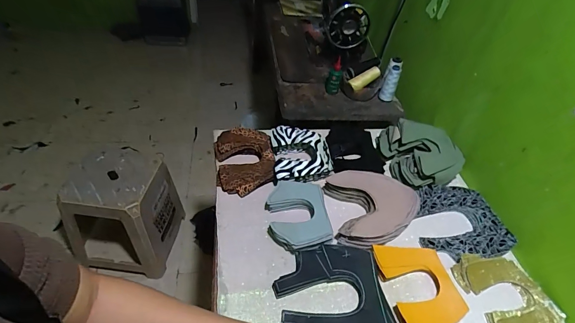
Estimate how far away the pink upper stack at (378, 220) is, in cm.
69.6
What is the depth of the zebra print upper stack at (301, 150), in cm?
79.3
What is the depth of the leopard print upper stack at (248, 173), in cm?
77.8
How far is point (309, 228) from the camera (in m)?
0.658
